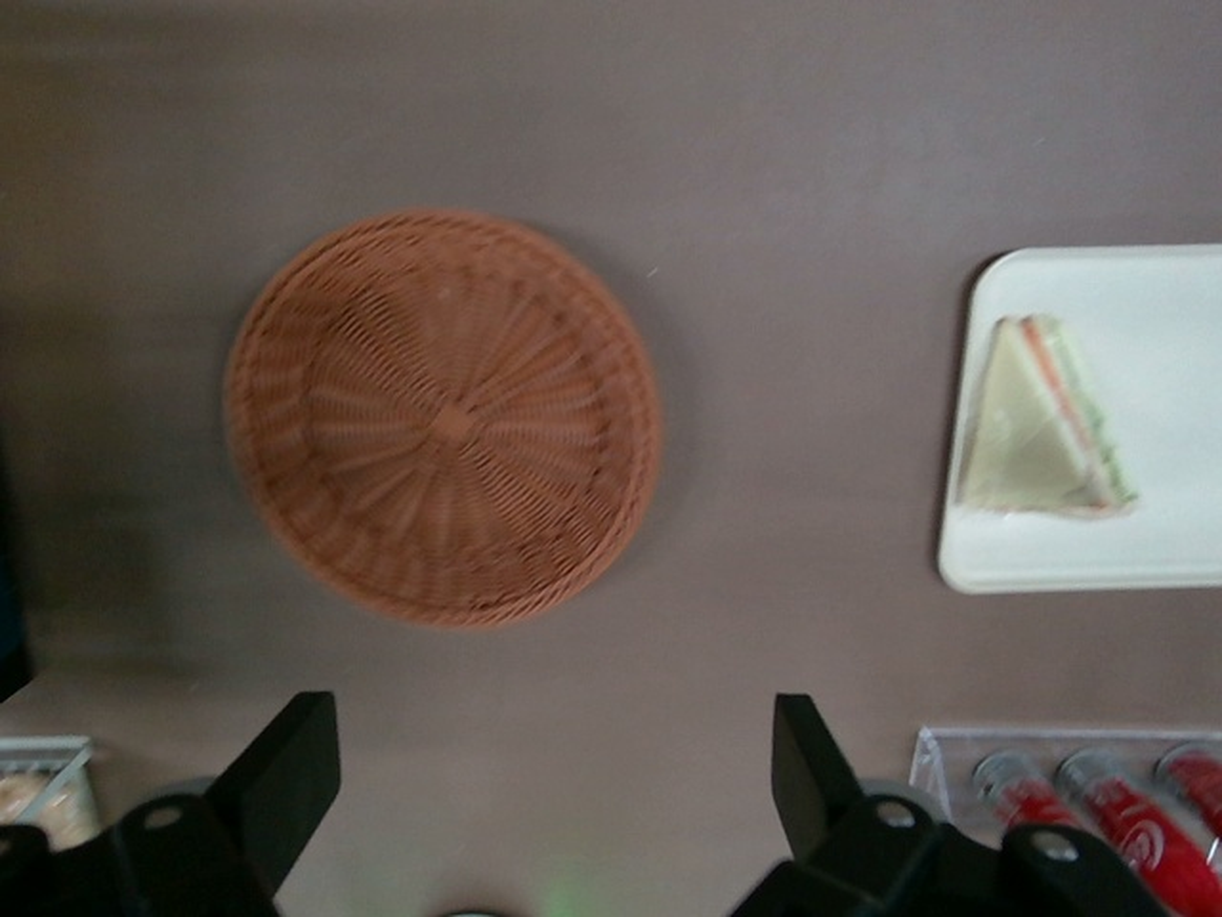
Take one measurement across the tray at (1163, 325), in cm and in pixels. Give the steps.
Actual size ≈ 27.0 cm
Opposite edges: (1079, 249), (1079, 589)
Size in the image = 589 - 249 = 340 px
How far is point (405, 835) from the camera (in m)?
0.681
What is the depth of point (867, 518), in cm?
58.2
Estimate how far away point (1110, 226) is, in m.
0.512
